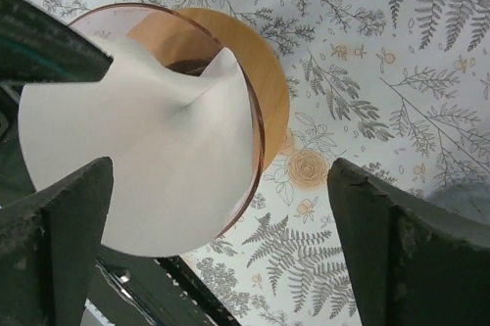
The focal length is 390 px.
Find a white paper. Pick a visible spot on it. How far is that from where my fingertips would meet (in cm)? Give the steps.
Where the fingertips would meet: at (219, 167), depth ≈ 14.9 cm
White paper: at (174, 130), depth ≈ 16.2 cm
Ahead = object depth − fingertip depth = 16.2 − 14.9 = 1.3 cm
Right of the fingertips ≈ -1.9 cm
Down from the fingertips ≈ -1.4 cm
Straight-line distance = √(ahead² + right² + down²) = √(1.3² + (-1.9)² + (-1.4)²) = 2.7 cm
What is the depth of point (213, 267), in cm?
42.9
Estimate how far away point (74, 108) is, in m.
0.166
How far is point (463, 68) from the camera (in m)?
0.326
